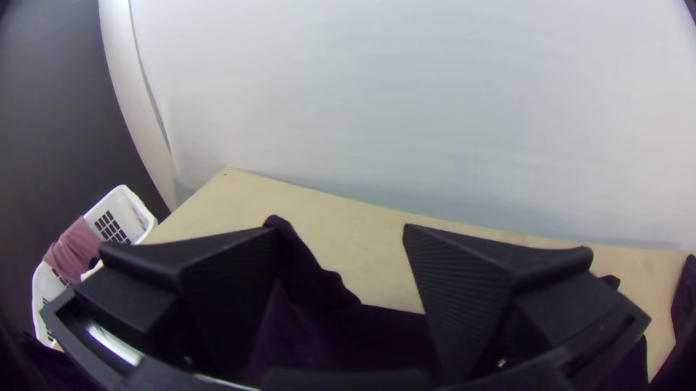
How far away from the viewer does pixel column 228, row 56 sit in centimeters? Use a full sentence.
In camera coordinates, pixel column 228, row 56 has a depth of 38.1 cm.
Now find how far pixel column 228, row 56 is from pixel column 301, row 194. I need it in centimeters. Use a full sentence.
The segment joining pixel column 301, row 194 and pixel column 228, row 56 has a length of 28.8 cm.
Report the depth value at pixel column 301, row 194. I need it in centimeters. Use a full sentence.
The picture puts pixel column 301, row 194 at a depth of 43.3 cm.
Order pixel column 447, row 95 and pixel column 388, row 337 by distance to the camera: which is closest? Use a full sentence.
Comparing pixel column 447, row 95 and pixel column 388, row 337, the smaller distance from the camera belongs to pixel column 388, row 337.
